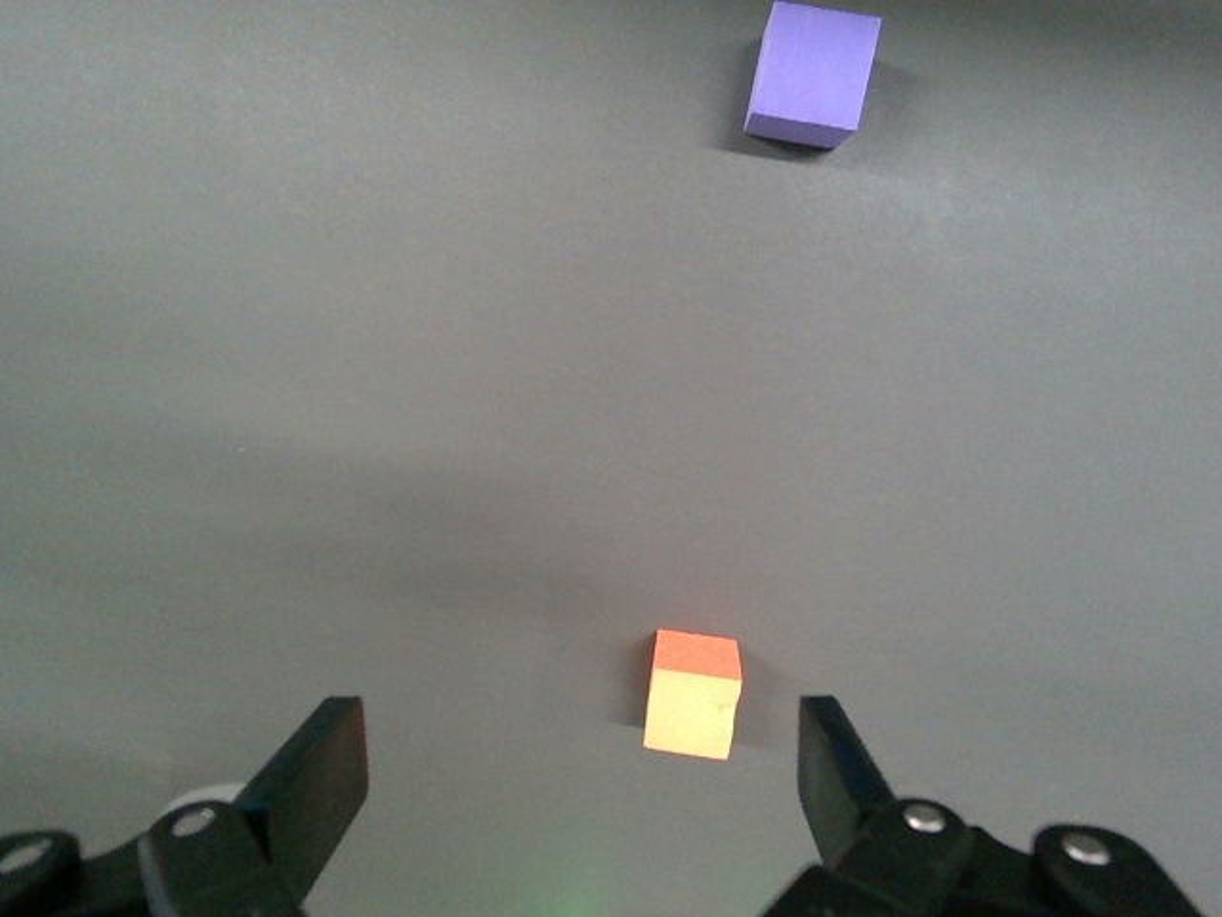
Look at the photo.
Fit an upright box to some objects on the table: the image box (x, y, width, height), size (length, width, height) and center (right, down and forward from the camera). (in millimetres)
- orange cube: [643, 630, 100, 130]; [68, 61, 60]; [58, 165, 530] mm

